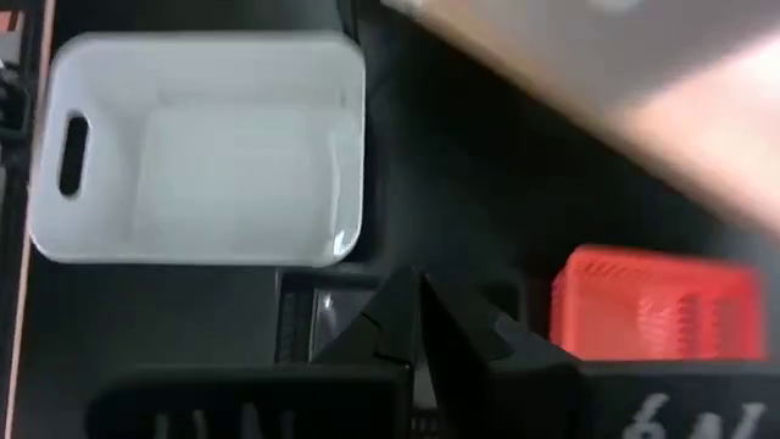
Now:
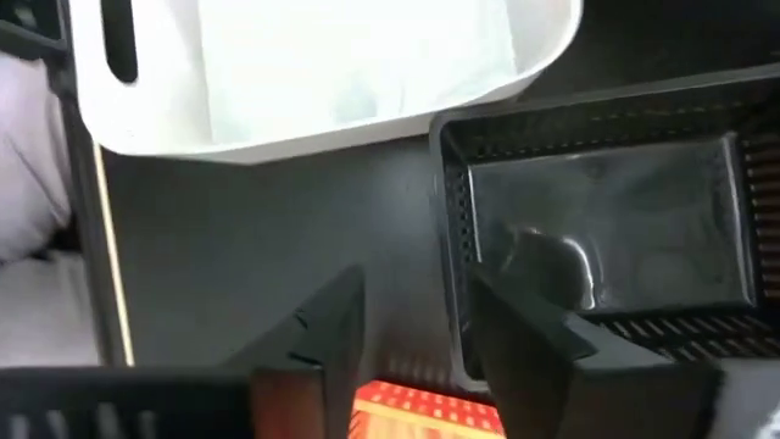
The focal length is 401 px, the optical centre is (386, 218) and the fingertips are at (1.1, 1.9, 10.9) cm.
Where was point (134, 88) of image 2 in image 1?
[75, 203]
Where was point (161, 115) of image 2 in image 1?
[93, 223]
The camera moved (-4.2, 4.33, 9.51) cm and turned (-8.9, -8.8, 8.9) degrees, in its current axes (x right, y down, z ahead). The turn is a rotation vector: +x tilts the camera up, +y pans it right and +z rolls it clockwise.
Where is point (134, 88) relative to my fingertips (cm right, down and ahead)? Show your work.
In image 1: (75, 203)
Lens distortion: small
Without the rotation = (75, 203) rotated by (8.9, 8.8, -8.9) degrees = (158, 184)
Parallax in y = 184 - 88 = 96 px
Pixels from centre = 184 - 218 = -34 px
Depth = (focal length * move down - pixels from centre * move ahead) / parallax = (401 * 4.33 - (-34) * 9.51) / 96 = (1736.33 - (-323.34)) / 96 = 2059.67 / 96 = 21.5 cm
Right of the camera ≈ -13.7 cm
Down from the camera ≈ -7.1 cm
From the fingertips = (right, down, depth) - fingertips = (-13.7, -7.1, 21.5) - (1.1, 1.9, 10.9) = (-14.8, -9.0, 10.6) cm
Between the fingers? no
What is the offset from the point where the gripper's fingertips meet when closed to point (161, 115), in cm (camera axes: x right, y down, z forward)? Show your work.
In image 1: (93, 223)
Lens distortion: small
Without the rotation = (93, 223) rotated by (8.9, 8.8, -8.9) degrees = (177, 200)
Parallax in y = 200 - 115 = 85 px
Pixels from centre = 200 - 218 = -18 px
Depth = (focal length * move down - pixels from centre * move ahead) / parallax = (401 * 4.33 - (-18) * 9.51) / 85 = (1736.33 - (-171.18)) / 85 = 1907.51 / 85 = 22.4 cm
Right of the camera ≈ -12.7 cm
Down from the camera ≈ -5.9 cm
From the fingertips = (right, down, depth) - fingertips = (-12.7, -5.9, 22.4) - (1.1, 1.9, 10.9) = (-13.8, -7.8, 11.5) cm
Between the fingers? no
